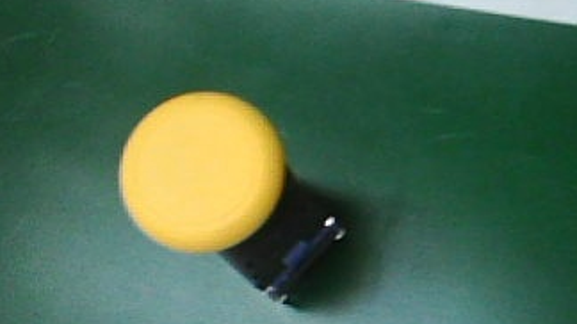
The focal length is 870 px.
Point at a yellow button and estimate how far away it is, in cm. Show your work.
Position in the image: (203, 155)
Edges: (120, 172), (284, 172)
Apparent size = 284 − 120 = 164 px
Actual size ≈ 3.5 cm
Distance = focal length × actual size / apparent size = 870 × 3.5 / 164 = 18.6 cm
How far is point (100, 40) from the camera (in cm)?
29.0
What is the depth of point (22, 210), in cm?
28.0
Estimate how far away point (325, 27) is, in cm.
28.1
